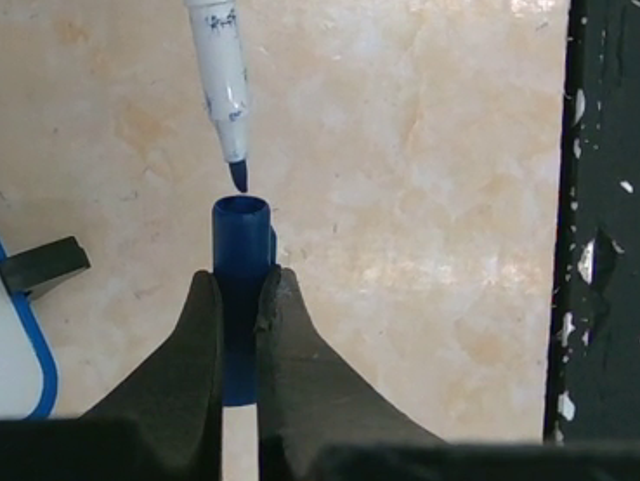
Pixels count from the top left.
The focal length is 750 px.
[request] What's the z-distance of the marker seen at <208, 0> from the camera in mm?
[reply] It's roughly 125 millimetres from the lens.
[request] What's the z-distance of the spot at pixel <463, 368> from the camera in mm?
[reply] It's roughly 323 millimetres from the lens.
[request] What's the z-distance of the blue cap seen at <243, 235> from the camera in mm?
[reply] It's roughly 137 millimetres from the lens.
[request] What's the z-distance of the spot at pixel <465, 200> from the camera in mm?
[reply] It's roughly 321 millimetres from the lens.
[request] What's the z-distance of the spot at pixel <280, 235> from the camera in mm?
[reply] It's roughly 310 millimetres from the lens.
